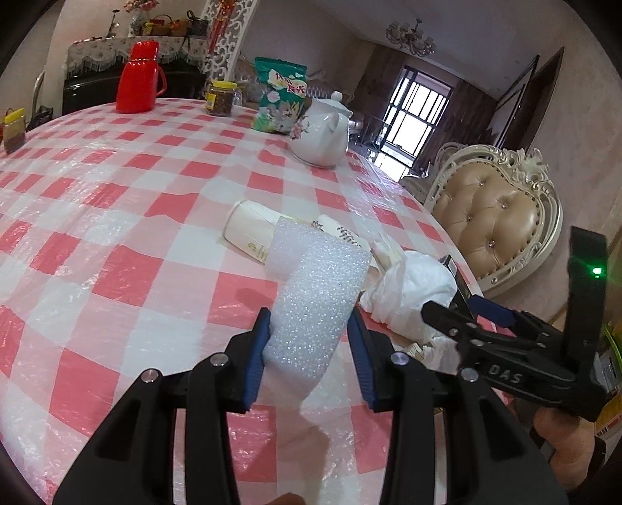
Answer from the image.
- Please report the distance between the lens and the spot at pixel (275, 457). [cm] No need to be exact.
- 11 centimeters.
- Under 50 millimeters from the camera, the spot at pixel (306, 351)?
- No.
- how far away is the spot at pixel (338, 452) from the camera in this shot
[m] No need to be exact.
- 0.12 meters.
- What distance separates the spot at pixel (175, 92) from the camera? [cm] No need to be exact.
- 174 centimeters.
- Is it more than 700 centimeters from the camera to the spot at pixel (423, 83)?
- No.
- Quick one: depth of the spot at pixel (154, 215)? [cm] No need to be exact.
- 23 centimeters.
